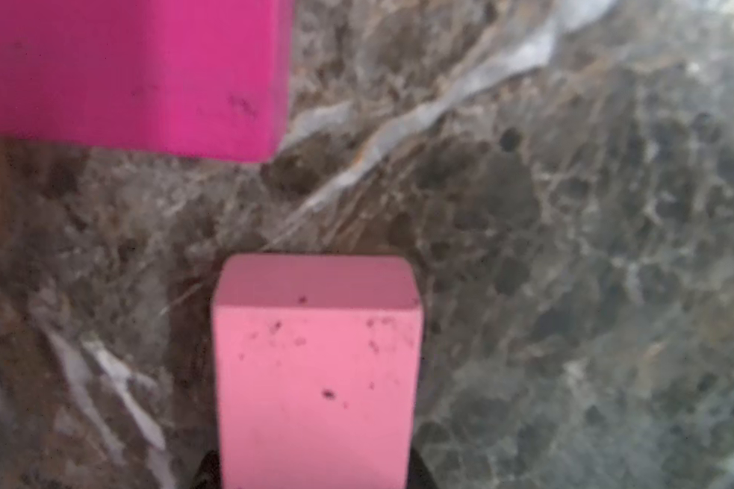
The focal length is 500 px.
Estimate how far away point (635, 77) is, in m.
0.07
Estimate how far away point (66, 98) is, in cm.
6.0
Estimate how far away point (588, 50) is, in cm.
6.7
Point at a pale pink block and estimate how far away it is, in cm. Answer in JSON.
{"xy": [313, 318], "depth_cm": 6.7}
